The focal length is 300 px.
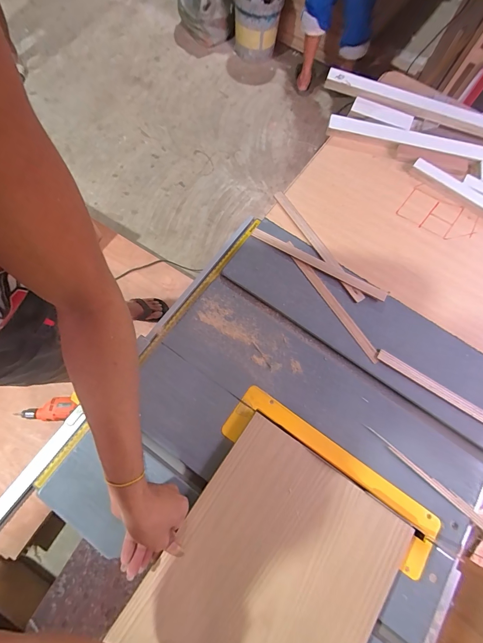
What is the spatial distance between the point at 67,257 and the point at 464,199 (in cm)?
75.1

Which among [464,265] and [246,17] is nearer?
[464,265]

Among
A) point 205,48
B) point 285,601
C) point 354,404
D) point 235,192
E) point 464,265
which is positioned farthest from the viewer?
point 205,48

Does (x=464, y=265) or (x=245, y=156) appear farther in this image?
(x=245, y=156)

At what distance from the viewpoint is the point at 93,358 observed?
32.0 centimetres

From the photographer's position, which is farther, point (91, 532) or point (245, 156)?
point (245, 156)

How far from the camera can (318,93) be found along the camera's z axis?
5.751ft

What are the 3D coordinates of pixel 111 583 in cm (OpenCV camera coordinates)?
(-37.2, 75.0, 84.6)

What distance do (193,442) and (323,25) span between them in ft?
6.79

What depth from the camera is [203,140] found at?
5.577ft

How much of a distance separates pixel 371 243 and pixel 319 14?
1635mm

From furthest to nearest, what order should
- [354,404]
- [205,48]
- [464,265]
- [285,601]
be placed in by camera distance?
[205,48] > [464,265] > [354,404] > [285,601]

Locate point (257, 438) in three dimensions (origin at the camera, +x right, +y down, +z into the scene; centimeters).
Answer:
(2.5, 18.2, 46.1)

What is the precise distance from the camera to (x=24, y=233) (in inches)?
8.45

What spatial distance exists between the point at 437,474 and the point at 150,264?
128.0cm

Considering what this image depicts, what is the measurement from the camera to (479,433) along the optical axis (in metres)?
0.49

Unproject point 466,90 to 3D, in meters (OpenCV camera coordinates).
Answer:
(0.877, -0.900, 1.150)

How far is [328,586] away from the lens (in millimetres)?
397

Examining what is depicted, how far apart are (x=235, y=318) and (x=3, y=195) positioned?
380mm

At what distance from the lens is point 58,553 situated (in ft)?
3.67

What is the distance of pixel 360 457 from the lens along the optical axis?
0.47 meters

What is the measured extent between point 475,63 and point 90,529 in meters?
1.77

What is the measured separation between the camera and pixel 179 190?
1601mm
